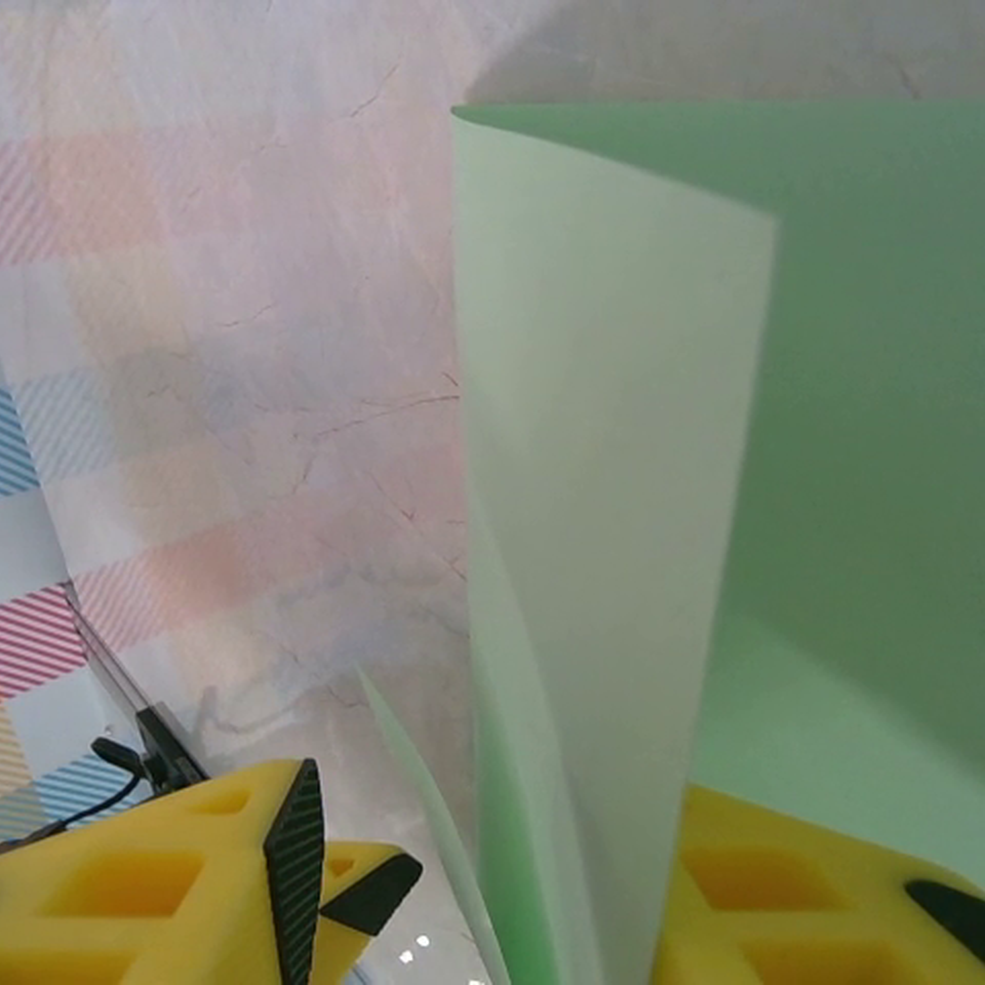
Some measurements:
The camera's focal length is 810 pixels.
sideways move needed to align with the thin pale green paper sheet located at (x=897, y=698)?
Answer: Right: 5 cm
How far is the thin pale green paper sheet located at (x=897, y=698) from the tool's pointing line, up or down, in the wrist camera image?
Answer: Up: 1 cm
